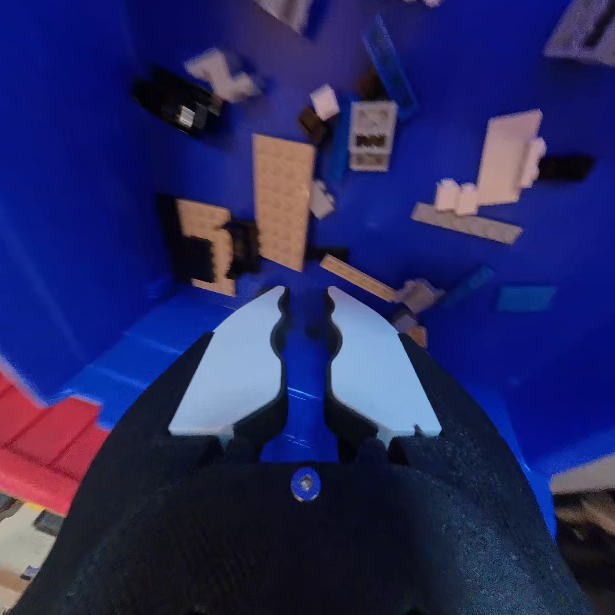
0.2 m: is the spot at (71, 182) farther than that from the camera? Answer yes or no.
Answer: No.
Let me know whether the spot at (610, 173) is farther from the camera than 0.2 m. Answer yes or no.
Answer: No.
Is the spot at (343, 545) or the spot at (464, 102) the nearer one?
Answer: The spot at (343, 545).
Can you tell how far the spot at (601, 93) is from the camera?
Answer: 0.090 m.
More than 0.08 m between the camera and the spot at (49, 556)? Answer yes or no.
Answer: No.
